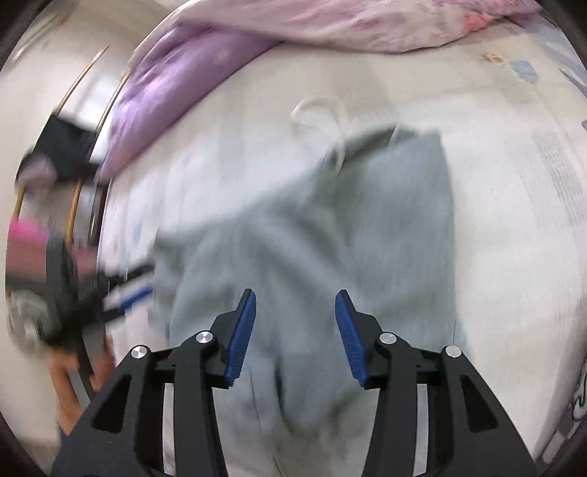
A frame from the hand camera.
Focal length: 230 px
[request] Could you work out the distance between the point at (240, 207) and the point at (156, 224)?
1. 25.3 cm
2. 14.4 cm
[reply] 1
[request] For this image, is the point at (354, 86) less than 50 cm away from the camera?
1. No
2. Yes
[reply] 2
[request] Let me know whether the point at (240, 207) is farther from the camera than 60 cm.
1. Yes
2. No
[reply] 2
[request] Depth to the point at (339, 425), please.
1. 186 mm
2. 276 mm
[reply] 1
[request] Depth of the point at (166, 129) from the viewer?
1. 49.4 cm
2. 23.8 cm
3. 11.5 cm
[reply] 1
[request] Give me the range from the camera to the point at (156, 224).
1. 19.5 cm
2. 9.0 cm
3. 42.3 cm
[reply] 3
